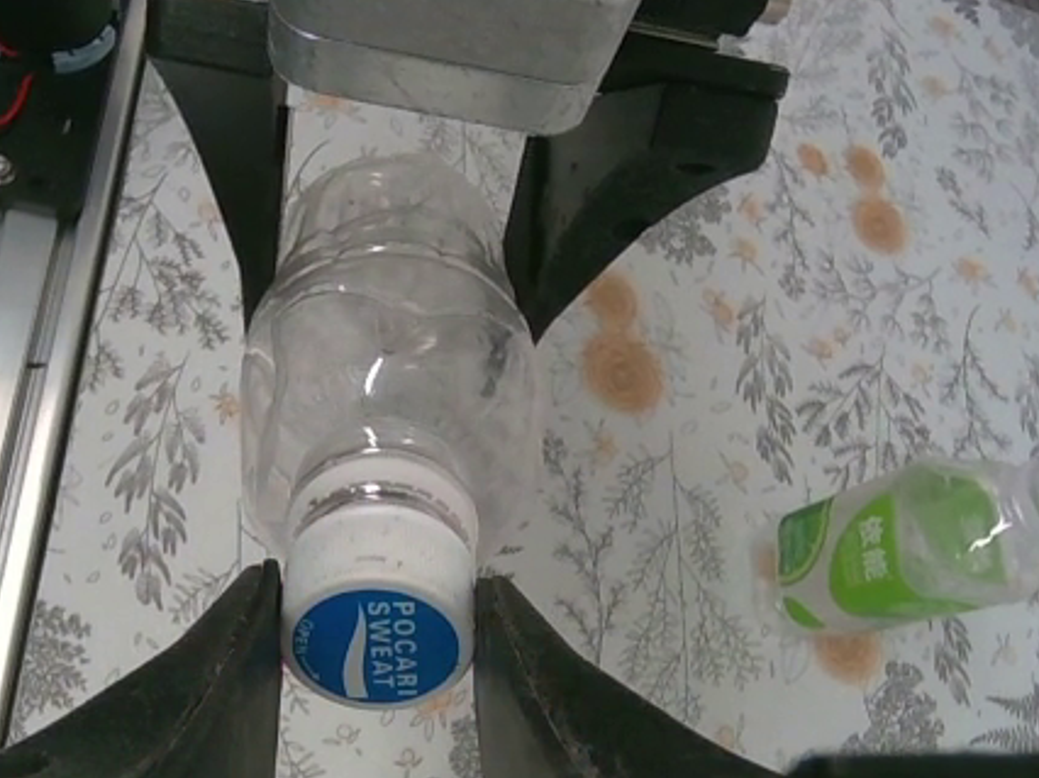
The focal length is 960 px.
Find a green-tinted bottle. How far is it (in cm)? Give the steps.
Location: (925, 537)
Edges: (937, 459), (967, 612)
Size in pixels = sqrt((967 - 937)**2 + (612 - 459)**2) = 156 px
Physical size ~ 6.1 cm
Distance = focal length * physical size / size in pixels = 960 * 6.1 / 156 = 37.5 cm
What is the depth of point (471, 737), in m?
0.405
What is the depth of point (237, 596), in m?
0.132
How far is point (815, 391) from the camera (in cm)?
51.9
